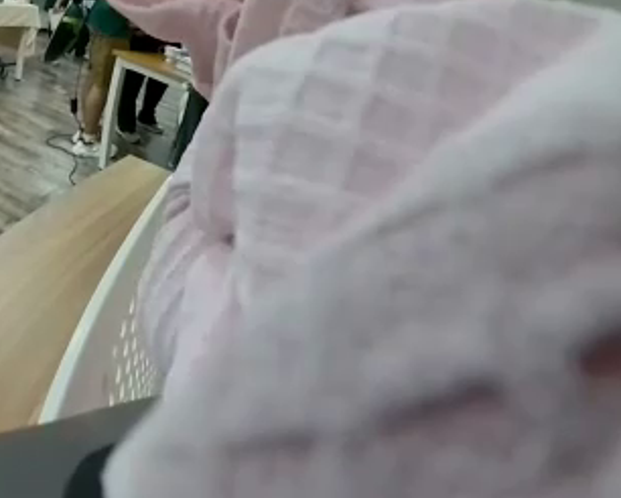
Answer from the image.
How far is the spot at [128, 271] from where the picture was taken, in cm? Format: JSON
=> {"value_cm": 14.9}
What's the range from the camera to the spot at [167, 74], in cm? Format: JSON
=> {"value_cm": 146.8}
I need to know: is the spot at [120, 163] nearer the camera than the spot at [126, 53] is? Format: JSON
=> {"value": true}
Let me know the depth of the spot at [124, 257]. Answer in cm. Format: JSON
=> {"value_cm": 14.3}
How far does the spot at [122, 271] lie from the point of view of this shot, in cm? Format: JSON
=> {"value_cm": 14.0}
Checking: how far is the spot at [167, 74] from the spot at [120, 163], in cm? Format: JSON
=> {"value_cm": 119.4}
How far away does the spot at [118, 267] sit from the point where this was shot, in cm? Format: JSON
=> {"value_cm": 13.5}
